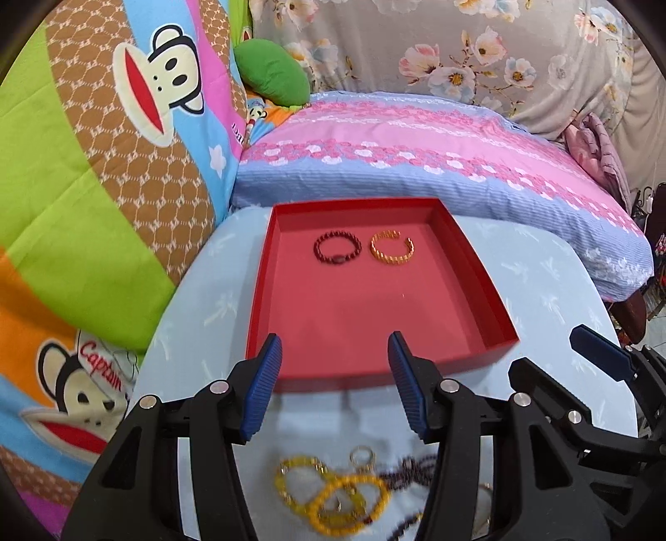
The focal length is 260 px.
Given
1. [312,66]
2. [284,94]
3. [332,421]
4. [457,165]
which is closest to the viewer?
[332,421]

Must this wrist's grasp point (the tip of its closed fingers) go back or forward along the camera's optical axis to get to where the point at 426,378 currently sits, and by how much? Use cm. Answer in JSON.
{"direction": "back", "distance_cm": 4.9}

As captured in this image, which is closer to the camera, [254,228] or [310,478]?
[310,478]

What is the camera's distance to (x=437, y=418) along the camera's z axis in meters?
0.064

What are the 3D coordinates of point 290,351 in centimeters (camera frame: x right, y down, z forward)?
(-4.2, 8.0, 24.4)

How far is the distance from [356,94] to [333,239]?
35.81 inches

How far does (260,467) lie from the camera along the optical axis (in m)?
0.166

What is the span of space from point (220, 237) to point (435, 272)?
0.318m

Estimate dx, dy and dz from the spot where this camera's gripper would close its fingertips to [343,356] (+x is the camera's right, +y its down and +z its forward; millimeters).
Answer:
(10, 49, 109)

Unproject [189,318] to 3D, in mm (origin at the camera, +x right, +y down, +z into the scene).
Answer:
(-173, 59, 271)

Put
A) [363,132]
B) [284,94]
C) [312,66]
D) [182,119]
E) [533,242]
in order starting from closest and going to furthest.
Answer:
[182,119] < [533,242] < [363,132] < [284,94] < [312,66]

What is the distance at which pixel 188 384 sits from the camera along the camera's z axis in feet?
0.705

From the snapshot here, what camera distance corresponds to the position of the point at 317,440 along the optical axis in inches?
7.27

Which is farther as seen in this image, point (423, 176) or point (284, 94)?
point (284, 94)

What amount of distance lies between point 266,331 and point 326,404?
0.312ft

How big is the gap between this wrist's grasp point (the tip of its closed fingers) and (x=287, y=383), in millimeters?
88

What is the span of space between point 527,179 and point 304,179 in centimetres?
51.9

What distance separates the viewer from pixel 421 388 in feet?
0.252

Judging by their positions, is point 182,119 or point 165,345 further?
point 182,119

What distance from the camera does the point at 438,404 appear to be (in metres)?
0.069

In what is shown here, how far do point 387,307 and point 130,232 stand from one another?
318 millimetres

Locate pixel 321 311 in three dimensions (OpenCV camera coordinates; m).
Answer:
(-0.013, 0.045, 0.277)

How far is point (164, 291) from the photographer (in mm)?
286

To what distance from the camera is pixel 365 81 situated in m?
0.899

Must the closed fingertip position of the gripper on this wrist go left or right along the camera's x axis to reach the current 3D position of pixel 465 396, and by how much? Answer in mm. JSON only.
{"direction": "right", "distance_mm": 43}

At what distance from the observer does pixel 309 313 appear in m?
0.276

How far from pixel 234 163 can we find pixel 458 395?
0.509m
